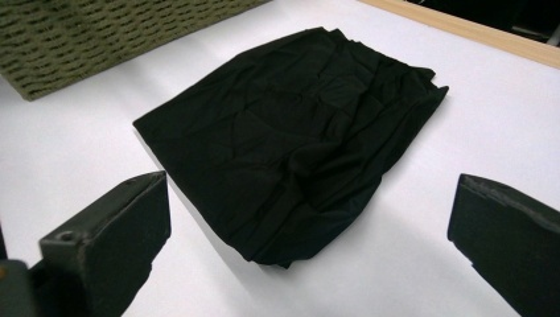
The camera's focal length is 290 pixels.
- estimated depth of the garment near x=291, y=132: 9.7 inches
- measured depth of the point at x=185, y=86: 13.0 inches
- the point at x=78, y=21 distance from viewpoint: 12.5 inches
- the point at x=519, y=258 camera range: 2.7 inches
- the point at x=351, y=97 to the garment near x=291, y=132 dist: 2.9 inches
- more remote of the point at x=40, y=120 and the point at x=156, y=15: The point at x=156, y=15
